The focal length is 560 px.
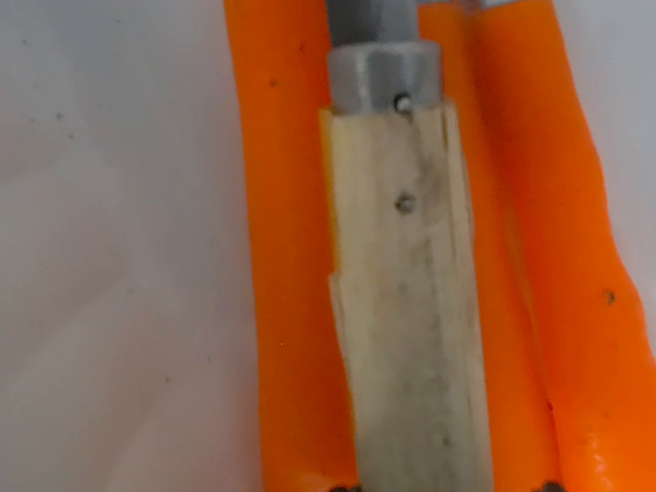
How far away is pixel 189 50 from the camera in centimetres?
9.9

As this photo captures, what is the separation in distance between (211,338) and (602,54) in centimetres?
9.2

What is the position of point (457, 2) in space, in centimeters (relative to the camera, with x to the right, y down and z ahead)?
(2.2, -3.9, 9.2)

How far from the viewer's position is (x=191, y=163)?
0.11 metres

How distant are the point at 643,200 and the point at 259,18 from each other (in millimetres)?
83

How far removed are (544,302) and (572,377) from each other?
0.050 ft

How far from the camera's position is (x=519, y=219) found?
0.317 ft

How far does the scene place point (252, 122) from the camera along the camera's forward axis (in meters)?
0.09

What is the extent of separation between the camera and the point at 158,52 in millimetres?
99

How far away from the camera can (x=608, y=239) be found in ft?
0.32

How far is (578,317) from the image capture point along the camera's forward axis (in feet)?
0.32

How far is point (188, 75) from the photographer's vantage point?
0.329 feet

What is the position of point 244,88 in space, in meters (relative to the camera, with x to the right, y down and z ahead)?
(-0.012, -0.024, 0.092)

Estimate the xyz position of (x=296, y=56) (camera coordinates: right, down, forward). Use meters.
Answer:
(-0.004, -0.028, 0.088)

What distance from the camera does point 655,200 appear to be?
0.11 meters

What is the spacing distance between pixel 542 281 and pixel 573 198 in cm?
1.5
